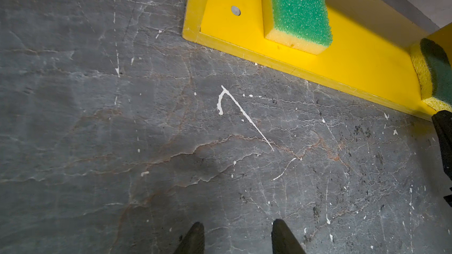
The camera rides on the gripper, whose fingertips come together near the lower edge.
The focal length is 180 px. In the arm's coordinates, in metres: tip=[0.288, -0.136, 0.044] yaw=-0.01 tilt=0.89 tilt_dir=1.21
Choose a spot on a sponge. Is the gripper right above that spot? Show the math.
Sponge: pixel (295, 14)
Where the gripper would land: (217, 227)
Gap right in the image ≈ 0.056 m
Gap up in the image ≈ 0.169 m
Image right, in the arm's axes = (cos(yaw), sin(yaw)) = (cos(-0.01), sin(-0.01)) = (1.000, -0.010)
Image up, in the arm's axes = (-sin(yaw), cos(yaw)) = (0.010, 1.000)
Move = gap right × image right + gap up × image up = 0.056 × (1.000, -0.010) + 0.169 × (0.010, 1.000) = (0.058, 0.168) m
New position = tip + move = (0.288, -0.136) + (0.058, 0.168) = (0.346, 0.032) m
Distance to move = √(0.058² + 0.168²) = 0.178 m
Lined up (within 0.02 m)? 0.178 ≥ 0.02, so no
